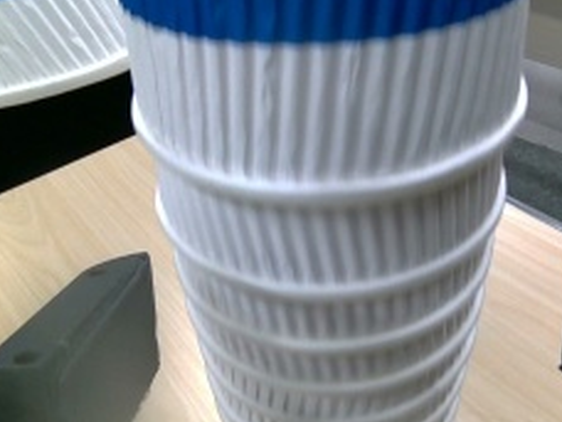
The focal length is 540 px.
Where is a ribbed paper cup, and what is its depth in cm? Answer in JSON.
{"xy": [326, 62], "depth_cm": 7.3}
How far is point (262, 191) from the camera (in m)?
0.08
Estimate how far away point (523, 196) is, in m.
1.55
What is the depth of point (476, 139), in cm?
8.8
